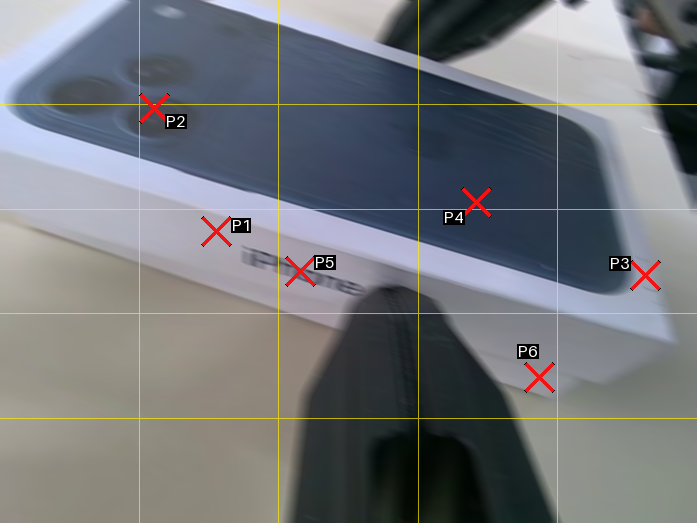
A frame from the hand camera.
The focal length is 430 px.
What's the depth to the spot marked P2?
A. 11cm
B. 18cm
A.
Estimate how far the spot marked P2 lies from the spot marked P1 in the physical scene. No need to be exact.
4cm
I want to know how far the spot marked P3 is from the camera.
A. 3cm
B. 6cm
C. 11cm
C.
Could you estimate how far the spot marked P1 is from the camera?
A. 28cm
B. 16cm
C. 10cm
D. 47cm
C.
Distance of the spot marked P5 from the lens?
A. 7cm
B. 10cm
B.
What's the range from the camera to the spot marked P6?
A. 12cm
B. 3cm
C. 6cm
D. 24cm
A.
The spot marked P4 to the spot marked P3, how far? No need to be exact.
5cm
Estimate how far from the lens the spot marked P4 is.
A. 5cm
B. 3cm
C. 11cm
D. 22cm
C.
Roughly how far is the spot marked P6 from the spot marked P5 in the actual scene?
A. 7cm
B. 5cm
A.
